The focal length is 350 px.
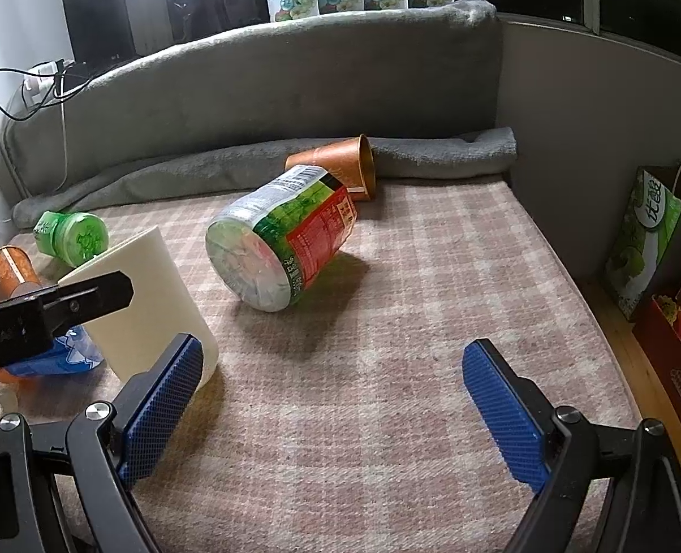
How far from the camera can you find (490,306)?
0.772 ft

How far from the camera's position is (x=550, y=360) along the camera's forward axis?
0.625 ft

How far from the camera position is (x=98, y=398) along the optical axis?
0.20 m

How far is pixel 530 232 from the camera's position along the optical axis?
0.940 feet

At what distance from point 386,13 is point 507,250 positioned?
286mm

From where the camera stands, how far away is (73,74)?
1.169 feet

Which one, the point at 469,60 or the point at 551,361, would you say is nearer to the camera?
the point at 551,361

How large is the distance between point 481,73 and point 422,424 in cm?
37.6

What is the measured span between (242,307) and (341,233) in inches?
3.83

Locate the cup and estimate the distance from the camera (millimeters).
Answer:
[146,294], 166 millimeters

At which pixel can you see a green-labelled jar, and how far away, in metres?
(282, 243), 0.211 metres

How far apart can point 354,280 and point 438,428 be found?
136 mm

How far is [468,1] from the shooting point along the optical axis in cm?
30.0

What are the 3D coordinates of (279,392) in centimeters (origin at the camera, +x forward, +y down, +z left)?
(20.5, 7.2, 3.7)

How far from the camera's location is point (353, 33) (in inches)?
12.52

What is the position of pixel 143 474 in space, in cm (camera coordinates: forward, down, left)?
(6.4, 4.9, 4.6)

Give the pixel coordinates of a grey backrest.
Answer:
(271,85)

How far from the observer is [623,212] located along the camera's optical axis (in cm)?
44.4

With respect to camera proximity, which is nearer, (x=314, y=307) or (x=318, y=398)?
(x=318, y=398)

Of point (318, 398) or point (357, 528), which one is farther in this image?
point (318, 398)
